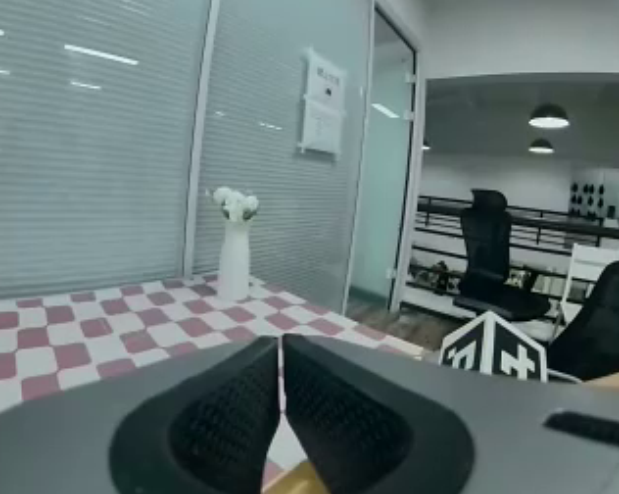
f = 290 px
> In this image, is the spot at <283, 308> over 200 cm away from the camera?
Nope.
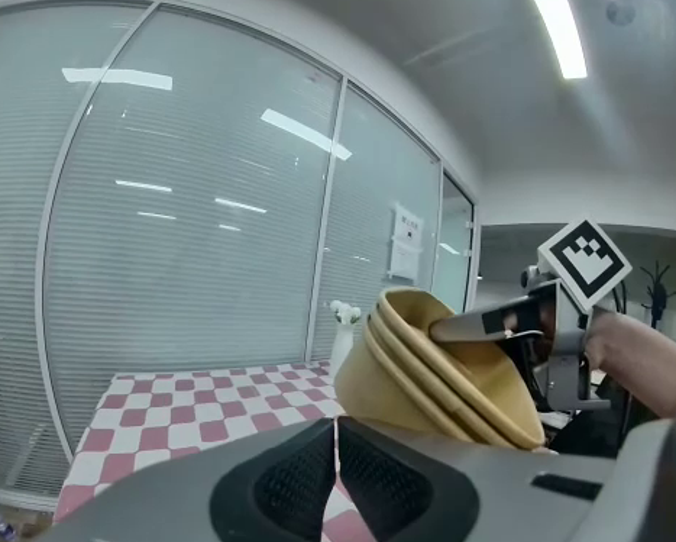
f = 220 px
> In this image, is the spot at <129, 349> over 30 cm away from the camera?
Yep.
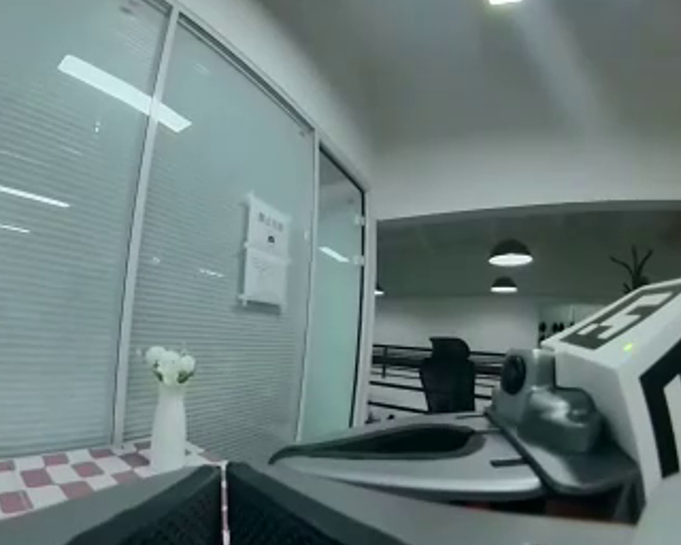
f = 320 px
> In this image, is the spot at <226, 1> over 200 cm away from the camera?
Nope.
